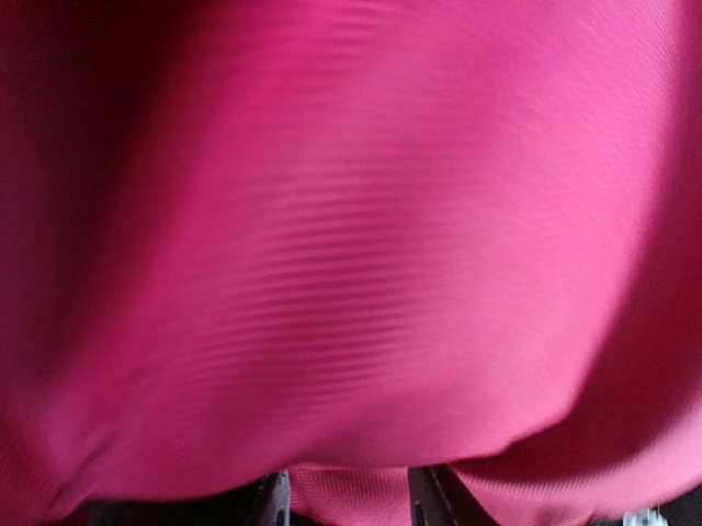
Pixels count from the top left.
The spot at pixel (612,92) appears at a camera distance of 72 millimetres.
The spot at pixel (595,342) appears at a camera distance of 101 millimetres.
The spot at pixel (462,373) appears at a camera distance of 87 millimetres.
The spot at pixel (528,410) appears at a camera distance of 100 millimetres.
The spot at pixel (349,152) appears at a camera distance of 66 millimetres.
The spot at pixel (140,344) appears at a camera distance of 63 millimetres.
